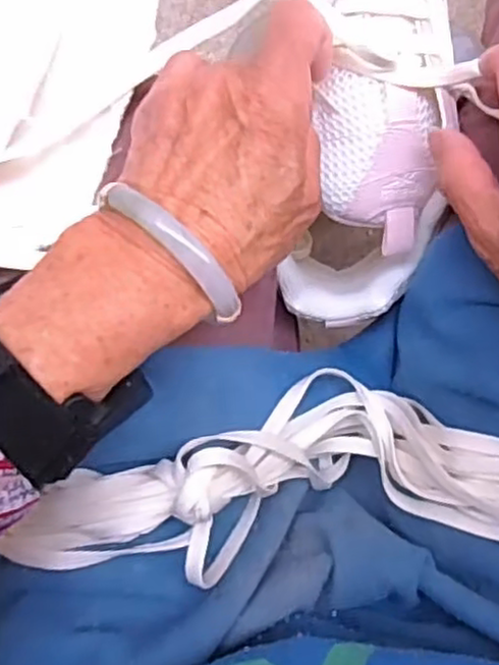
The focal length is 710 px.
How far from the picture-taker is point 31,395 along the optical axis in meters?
0.23

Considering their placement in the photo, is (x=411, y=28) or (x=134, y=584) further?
(x=134, y=584)

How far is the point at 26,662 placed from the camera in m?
0.32

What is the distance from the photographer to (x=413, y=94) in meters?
0.30

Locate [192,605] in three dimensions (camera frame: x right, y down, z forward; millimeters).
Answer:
(-22, 115, 324)

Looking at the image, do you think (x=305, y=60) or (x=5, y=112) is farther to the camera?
(x=5, y=112)

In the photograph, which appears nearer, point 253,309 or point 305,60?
point 305,60

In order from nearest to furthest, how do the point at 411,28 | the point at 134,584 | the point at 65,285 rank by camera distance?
1. the point at 65,285
2. the point at 411,28
3. the point at 134,584

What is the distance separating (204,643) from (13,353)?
0.16 metres

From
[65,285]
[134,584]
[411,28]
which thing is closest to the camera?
[65,285]

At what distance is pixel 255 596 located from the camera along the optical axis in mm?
323

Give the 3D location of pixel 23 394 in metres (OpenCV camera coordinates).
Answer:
(-0.067, 0.017, 0.227)

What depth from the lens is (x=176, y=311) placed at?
0.25m

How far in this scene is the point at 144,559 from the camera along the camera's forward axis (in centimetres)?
32.6

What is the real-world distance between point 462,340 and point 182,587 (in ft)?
0.53

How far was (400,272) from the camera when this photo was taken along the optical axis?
1.165 feet

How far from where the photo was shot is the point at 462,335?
314 mm

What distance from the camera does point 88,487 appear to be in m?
0.32

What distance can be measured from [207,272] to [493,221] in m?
0.11

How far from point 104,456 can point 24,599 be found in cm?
7.2

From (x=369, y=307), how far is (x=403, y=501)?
9.7 centimetres

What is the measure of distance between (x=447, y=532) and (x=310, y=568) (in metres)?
0.07

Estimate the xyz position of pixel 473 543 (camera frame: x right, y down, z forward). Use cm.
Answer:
(10.3, 9.6, 32.8)
